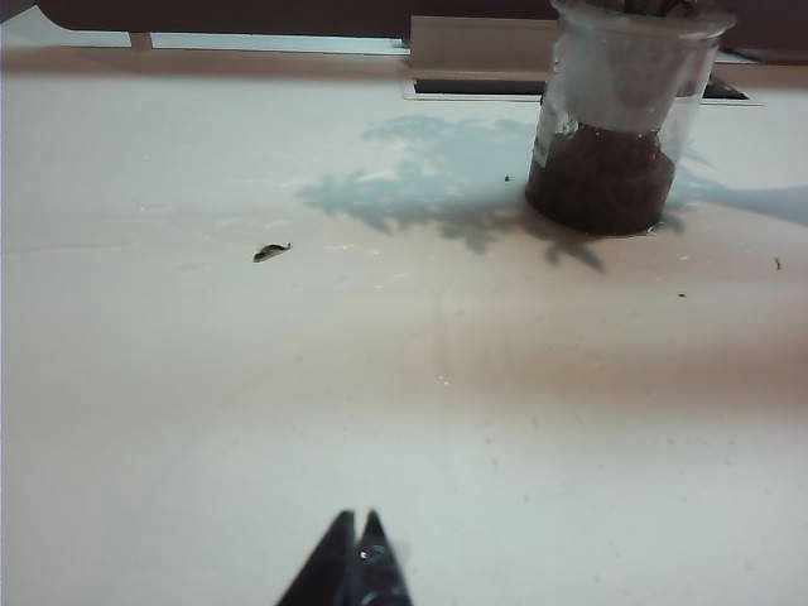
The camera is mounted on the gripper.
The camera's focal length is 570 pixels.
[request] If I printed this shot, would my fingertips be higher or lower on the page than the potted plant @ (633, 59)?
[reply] lower
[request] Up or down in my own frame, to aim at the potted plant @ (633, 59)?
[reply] up
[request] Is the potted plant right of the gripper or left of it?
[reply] right
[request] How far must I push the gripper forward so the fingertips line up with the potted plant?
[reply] 30.2 centimetres
